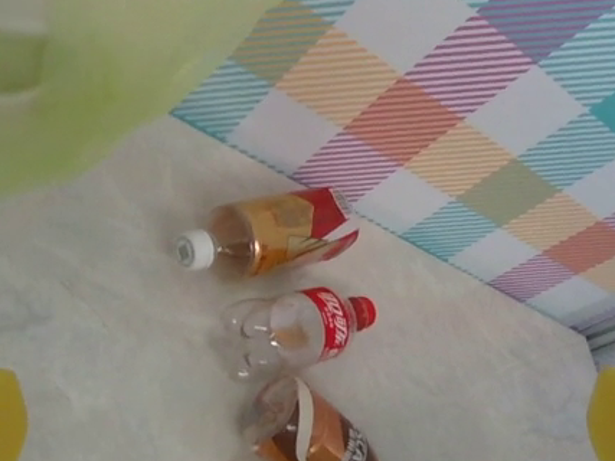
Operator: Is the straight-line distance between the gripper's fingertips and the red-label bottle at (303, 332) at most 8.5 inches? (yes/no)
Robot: No
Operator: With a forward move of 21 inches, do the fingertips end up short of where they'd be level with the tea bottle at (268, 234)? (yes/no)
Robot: No
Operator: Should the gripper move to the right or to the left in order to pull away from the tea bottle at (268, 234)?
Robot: right
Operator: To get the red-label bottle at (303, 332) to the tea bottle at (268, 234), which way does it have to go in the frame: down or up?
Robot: up
